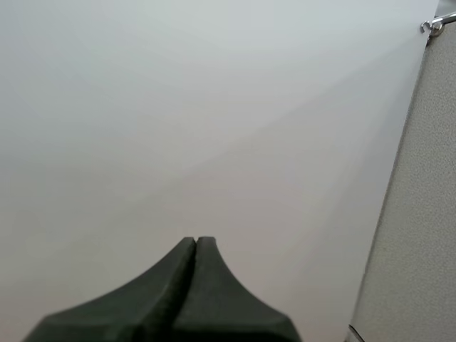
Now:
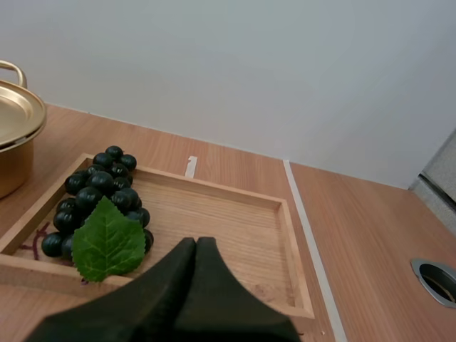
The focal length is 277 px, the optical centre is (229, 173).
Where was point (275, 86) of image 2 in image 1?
hidden
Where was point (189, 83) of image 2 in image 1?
hidden
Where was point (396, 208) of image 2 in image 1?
out of view
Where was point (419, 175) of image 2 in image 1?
[349, 327]
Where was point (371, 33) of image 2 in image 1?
[266, 245]
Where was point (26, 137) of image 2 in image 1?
out of view
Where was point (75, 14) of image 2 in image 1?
[12, 286]
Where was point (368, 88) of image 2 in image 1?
[279, 279]
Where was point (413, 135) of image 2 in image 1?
[329, 302]
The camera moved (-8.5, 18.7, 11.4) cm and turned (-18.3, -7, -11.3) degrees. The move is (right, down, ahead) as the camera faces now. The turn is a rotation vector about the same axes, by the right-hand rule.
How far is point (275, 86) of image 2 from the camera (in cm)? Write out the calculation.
Same point in image 1: hidden, so can't triangulate
Depth ~ 43.6 cm
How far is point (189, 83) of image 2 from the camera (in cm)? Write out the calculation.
Same point in image 1: hidden, so can't triangulate
Depth ~ 43.4 cm
